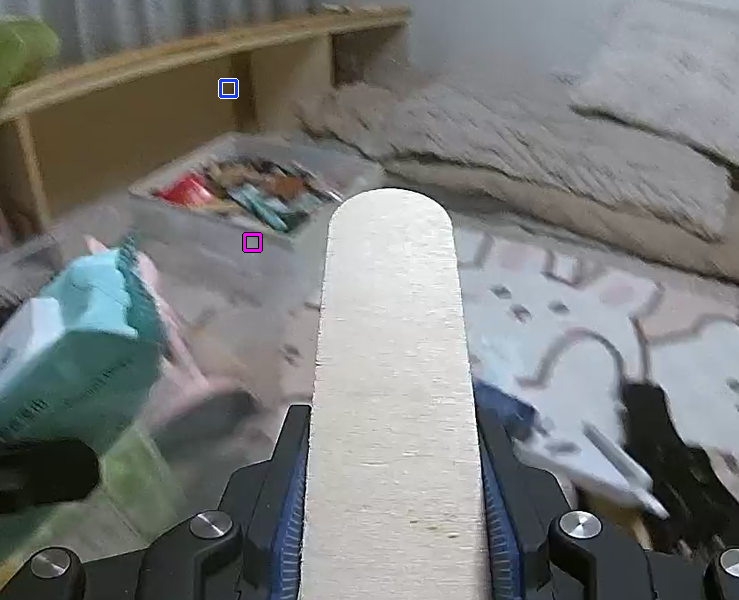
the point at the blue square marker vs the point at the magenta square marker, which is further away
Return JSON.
{"value": "point at the blue square marker"}
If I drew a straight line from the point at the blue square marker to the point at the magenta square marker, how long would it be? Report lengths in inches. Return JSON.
{"value_in": 36.4}
